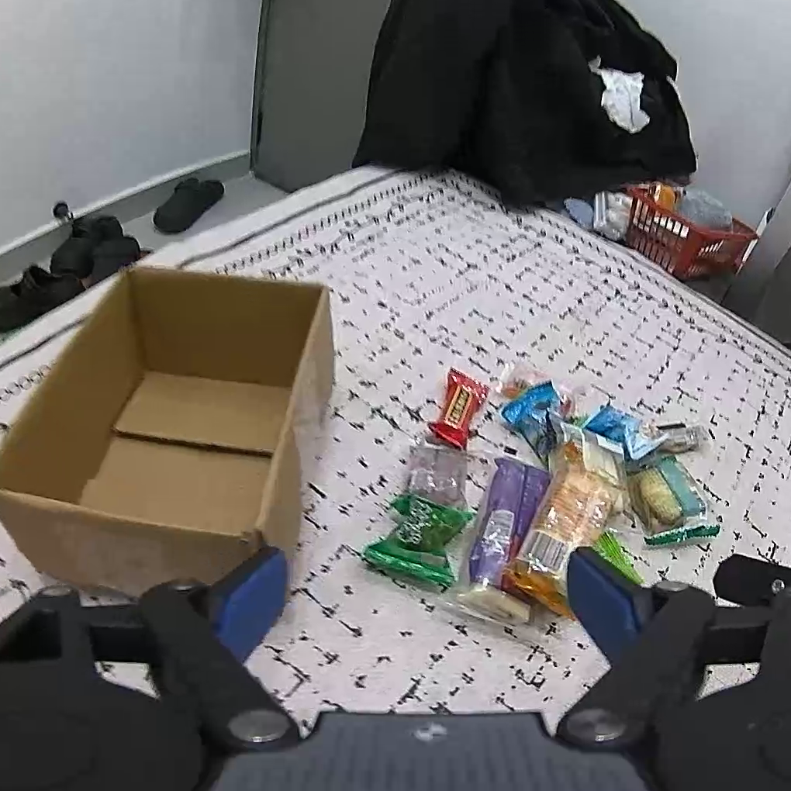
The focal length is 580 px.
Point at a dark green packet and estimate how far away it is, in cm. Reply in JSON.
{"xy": [415, 550], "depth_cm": 31.7}
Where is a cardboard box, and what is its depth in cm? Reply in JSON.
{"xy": [152, 459], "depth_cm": 35.5}
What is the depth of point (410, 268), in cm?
54.7
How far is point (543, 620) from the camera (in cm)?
31.7
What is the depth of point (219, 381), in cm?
41.2
